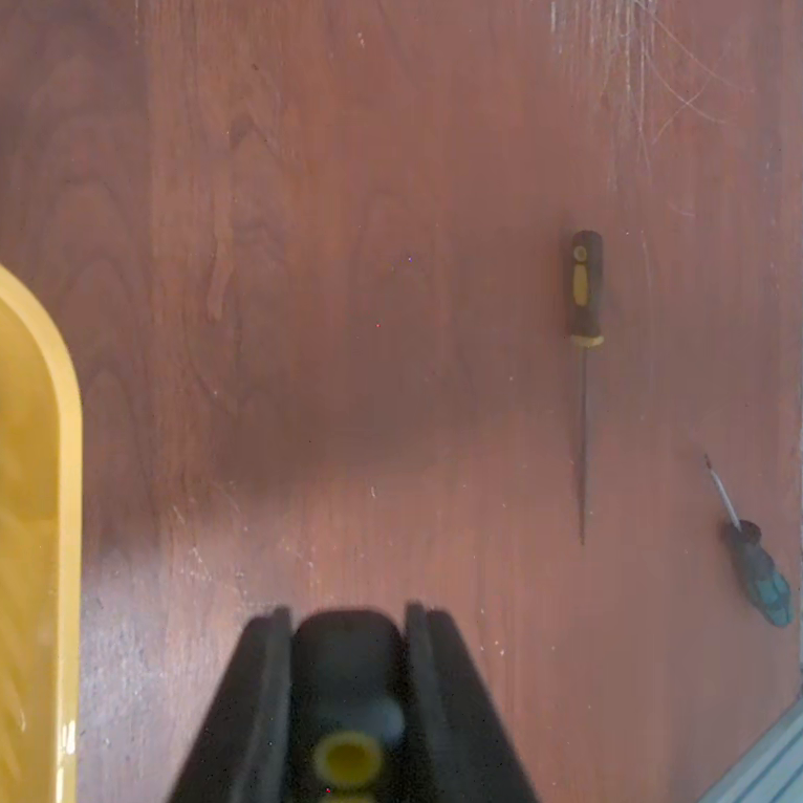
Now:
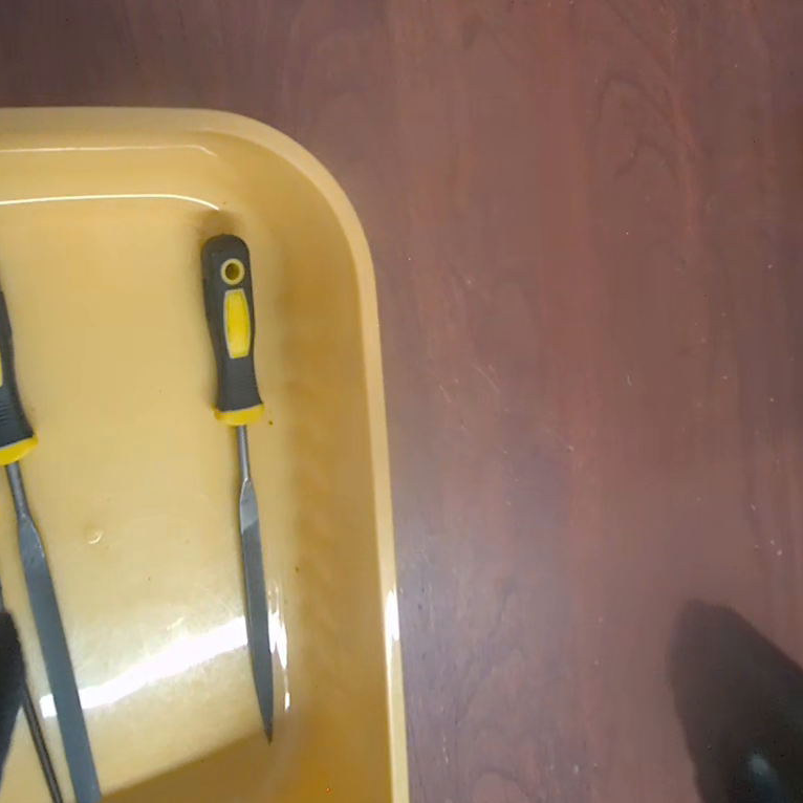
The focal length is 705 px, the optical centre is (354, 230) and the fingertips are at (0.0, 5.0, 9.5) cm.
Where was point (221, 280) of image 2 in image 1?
out of view
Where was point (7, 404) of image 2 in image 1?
out of view
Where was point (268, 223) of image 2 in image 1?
out of view
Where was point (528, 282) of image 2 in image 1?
[279, 394]
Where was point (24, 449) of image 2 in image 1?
out of view
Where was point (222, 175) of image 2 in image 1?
out of view
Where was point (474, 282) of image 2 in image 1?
[221, 394]
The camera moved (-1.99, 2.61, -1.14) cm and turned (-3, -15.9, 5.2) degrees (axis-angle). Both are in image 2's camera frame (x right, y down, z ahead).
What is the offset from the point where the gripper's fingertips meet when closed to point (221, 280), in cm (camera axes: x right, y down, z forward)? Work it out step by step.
In image 1: out of view, so can't triangulate
Estimated depth ≈ 24.2 cm
Right of the camera = (x − centre x) × depth ÷ focal length = (221 − 354) × 24.2 ÷ 705 = -4.6 cm
Down from the camera = (y − centre y) × depth ÷ focal length = (280 − 230) × 24.2 ÷ 705 = 1.7 cm
Offset = (right, down, depth) − fingertips = (-4.6, 1.7, 24.2) − (0.0, 5.0, 9.5) = (-4.6, -3.3, 14.7) cm
Between the fingers? no
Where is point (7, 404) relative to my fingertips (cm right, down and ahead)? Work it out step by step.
In image 1: out of view, so can't triangulate
Estimated depth ≈ 22.1 cm
Right of the camera ≈ -10.9 cm
Down from the camera ≈ 5.1 cm
Offset = (right, down, depth) − fingertips = (-10.9, 5.1, 22.1) − (0.0, 5.0, 9.5) = (-10.9, 0.1, 12.6) cm
Between the fingers? no
